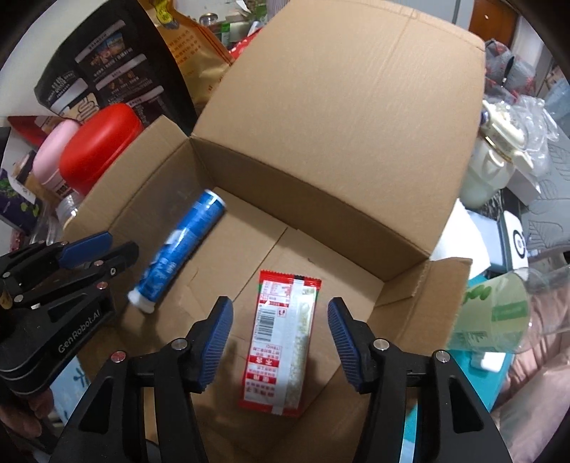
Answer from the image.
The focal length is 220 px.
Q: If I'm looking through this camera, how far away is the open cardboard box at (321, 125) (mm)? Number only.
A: 143
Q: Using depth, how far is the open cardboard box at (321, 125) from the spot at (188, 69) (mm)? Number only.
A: 179
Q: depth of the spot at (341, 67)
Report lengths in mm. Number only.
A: 131
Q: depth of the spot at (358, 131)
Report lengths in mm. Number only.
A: 134
